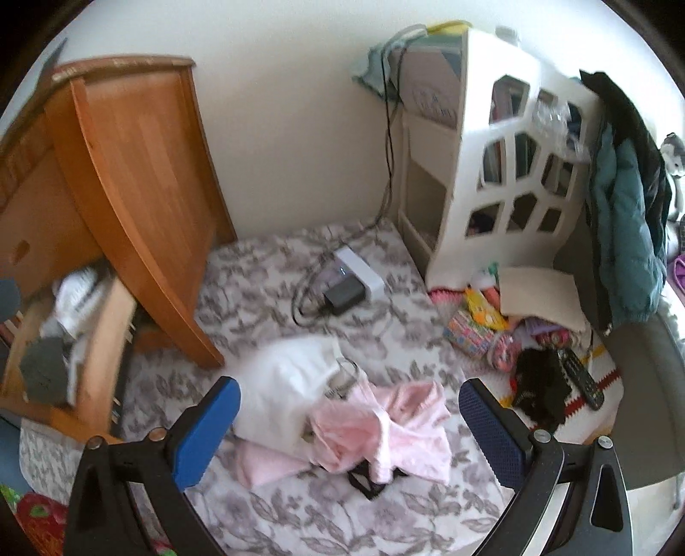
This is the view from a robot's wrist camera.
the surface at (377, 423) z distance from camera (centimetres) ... 21.7
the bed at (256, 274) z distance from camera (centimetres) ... 53.4
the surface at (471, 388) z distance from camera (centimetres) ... 9.5
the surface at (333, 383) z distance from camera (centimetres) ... 32.4
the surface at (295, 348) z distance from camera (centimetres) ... 34.4
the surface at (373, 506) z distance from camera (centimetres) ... 26.1
